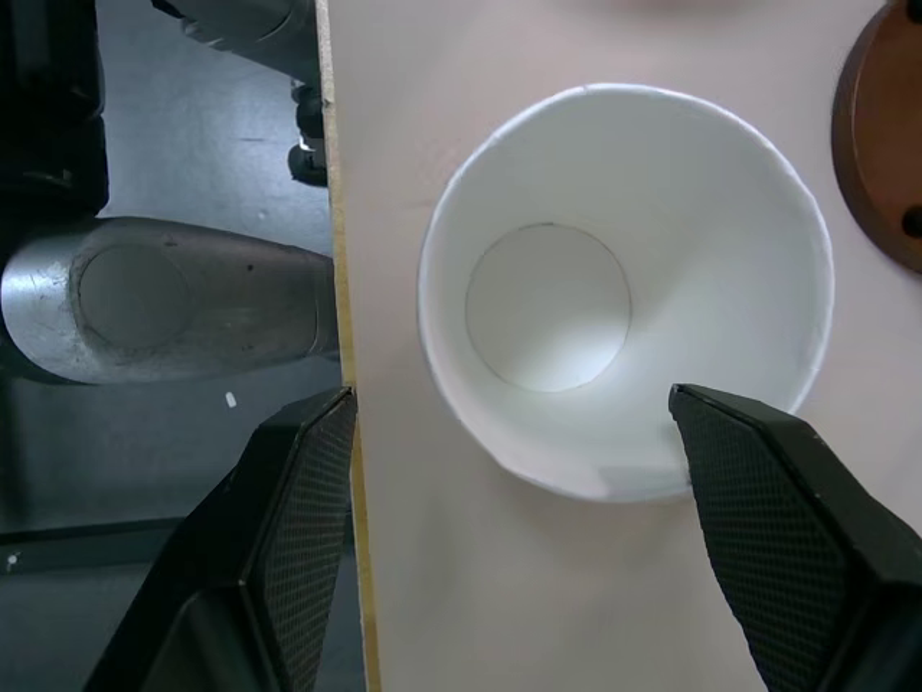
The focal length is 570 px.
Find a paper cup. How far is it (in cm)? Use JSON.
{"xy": [628, 245], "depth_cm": 17.1}
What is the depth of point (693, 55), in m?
0.183
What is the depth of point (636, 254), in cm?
17.1
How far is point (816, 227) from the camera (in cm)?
10.1
